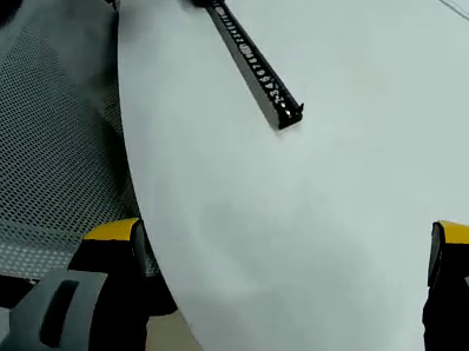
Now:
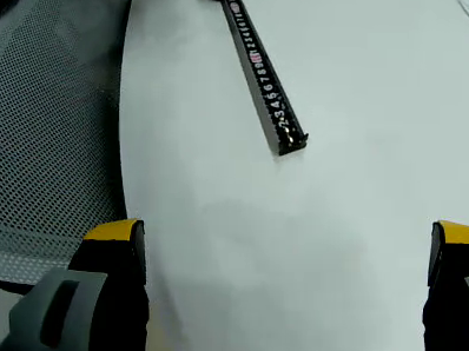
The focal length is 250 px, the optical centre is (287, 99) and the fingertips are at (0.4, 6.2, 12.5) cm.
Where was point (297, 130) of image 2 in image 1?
[293, 104]
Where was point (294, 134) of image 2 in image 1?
[290, 108]
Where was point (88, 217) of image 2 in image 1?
[96, 210]
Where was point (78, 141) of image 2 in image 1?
[82, 141]
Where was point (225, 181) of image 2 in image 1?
[230, 159]
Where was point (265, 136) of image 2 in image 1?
[263, 113]
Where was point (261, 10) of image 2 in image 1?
[244, 10]
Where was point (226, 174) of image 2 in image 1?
[231, 153]
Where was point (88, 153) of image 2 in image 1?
[93, 151]
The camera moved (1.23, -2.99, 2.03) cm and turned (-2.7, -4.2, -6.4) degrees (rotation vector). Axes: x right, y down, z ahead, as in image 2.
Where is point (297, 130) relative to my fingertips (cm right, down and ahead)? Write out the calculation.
In image 1: (293, 104)
Lens distortion: small
Corrected for the turn = (293, 104) rotated by (2.7, 4.2, 6.4) degrees = (311, 94)
Parallax in y = 94 - 130 = -36 px
Pixels from centre = 94 - 99 = -5 px
Depth = (focal length × move down - pixels from centre × move ahead) / parallax = (250 × (-2.99) - (-5) × 2.03) / (-36) = (-747.5 - (-10.15)) / (-36) = -737.35 / (-36) = 20.5 cm
Right of the camera = (x - centre x) × depth / focal length = (297 - 287) × 20.5 / 250 = 0.8 cm
Down from the camera = (y - centre y) × depth / focal length = (130 - 99) × 20.5 / 250 = 2.5 cm
From the fingertips = (right, down, depth) - fingertips = (0.8, 2.5, 20.5) - (0.4, 6.2, 12.5) = (0.4, -3.7, 8.0) cm
Would closing now pinch that exact spot? no
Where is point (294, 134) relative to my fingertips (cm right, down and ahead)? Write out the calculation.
In image 1: (290, 108)
Lens distortion: small
Corrected for the turn = (290, 108) rotated by (2.7, 4.2, 6.4) degrees = (308, 98)
Parallax in y = 98 - 134 = -36 px
Pixels from centre = 98 - 99 = -1 px
Depth = (focal length × move down - pixels from centre × move ahead) / parallax = (250 × (-2.99) - (-1) × 2.03) / (-36) = (-747.5 - (-2.03)) / (-36) = -745.47 / (-36) = 20.7 cm
Right of the camera = (x - centre x) × depth / focal length = (294 - 287) × 20.7 / 250 = 0.6 cm
Down from the camera = (y - centre y) × depth / focal length = (134 - 99) × 20.7 / 250 = 2.9 cm
From the fingertips = (right, down, depth) - fingertips = (0.6, 2.9, 20.7) - (0.4, 6.2, 12.5) = (0.2, -3.3, 8.2) cm
Would closing now pinch that exact spot? no
